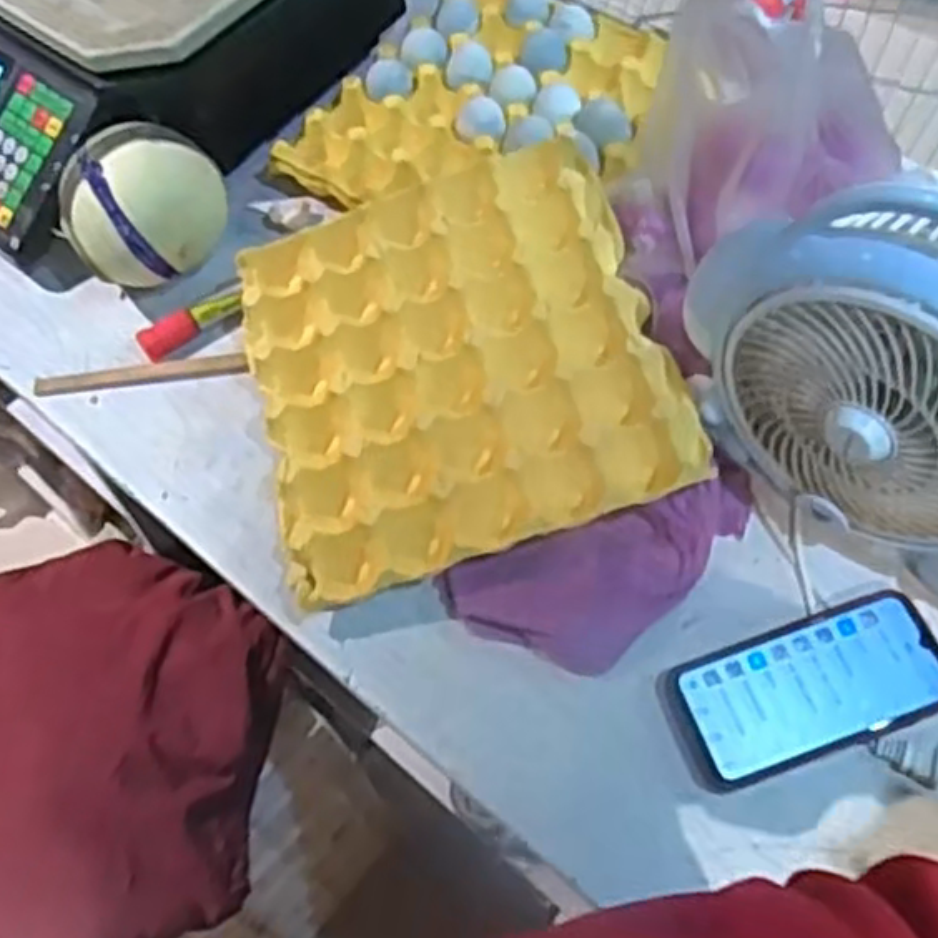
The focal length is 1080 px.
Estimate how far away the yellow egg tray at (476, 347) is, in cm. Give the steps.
Opposite edges: (279, 543), (693, 399)
Real size: about 31.9 cm
Size in the image = sqrt((693 - 279)^2 + (543 - 399)^2) = 438 px
Depth = focal length * real size / size in the image = 1080 * 31.9 / 438 = 78.7 cm
